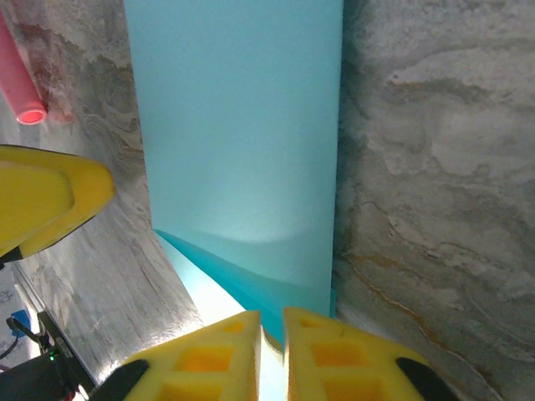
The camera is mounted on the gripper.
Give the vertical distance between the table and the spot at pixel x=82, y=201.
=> Around 3.1 centimetres
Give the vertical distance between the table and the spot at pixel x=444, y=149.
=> Around 0.0 centimetres
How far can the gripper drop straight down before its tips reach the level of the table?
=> Around 2.2 centimetres
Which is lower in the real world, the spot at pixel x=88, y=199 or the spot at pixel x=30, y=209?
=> The spot at pixel x=88, y=199
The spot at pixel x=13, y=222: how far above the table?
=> Around 6.4 centimetres
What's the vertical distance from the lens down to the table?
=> Around 8.3 centimetres
